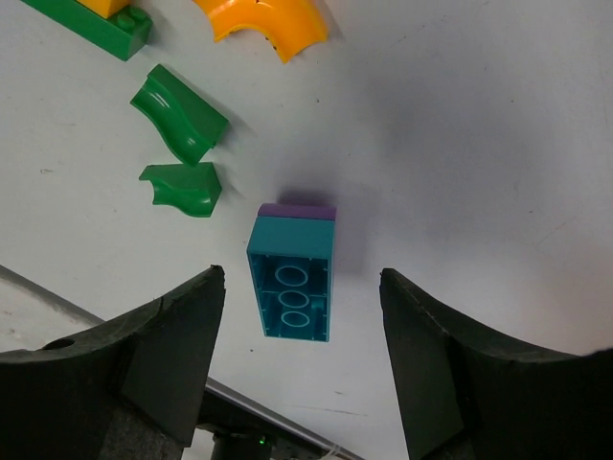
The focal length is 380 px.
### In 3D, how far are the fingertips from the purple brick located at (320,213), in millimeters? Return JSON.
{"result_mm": 26}

